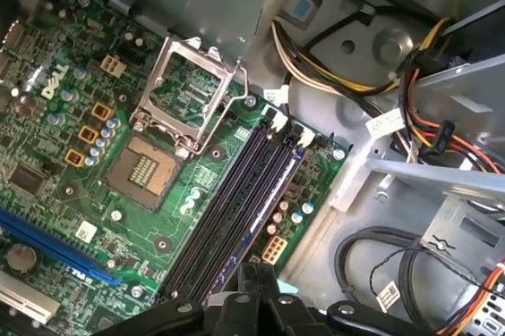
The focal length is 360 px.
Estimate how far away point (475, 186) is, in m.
0.138
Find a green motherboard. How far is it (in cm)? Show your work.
Pixel: (72, 66)
Opposite edges: (17, 278), (157, 36)
Apparent size = √((157 - 17)² + (278 - 36)²) = 280 px
Physical size ≈ 19.5 cm
Depth = focal length · physical size / apparent size = 360 · 19.5 / 280 = 25.1 cm
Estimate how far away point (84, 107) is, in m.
0.241
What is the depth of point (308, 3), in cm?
24.9
